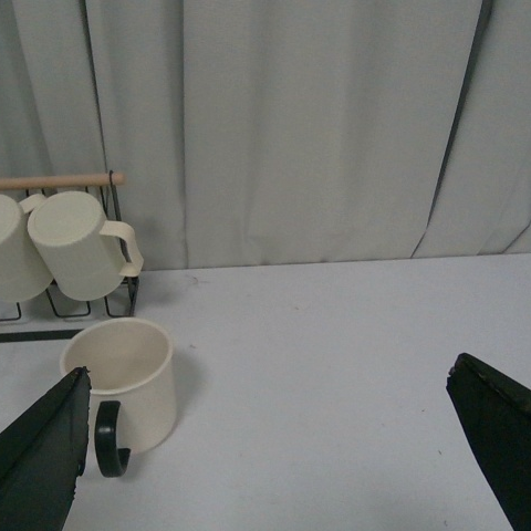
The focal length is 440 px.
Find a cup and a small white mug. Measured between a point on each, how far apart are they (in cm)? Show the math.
Cup: pixel (125, 353), depth ≈ 42.8 cm
Small white mug: pixel (72, 232), depth ≈ 42.6 cm
Gap in the image plane ≈ 12.8 cm
Depth gap = 42.8 − 42.6 = 0.2 cm
Distance = √(gap in the image plane² + depth gap²) = √(12.8² + 0.2²) = 12.8 cm
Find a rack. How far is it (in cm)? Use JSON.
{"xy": [103, 185], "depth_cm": 49.6}
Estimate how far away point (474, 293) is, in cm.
59.2
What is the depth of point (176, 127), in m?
0.53
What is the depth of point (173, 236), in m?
0.62
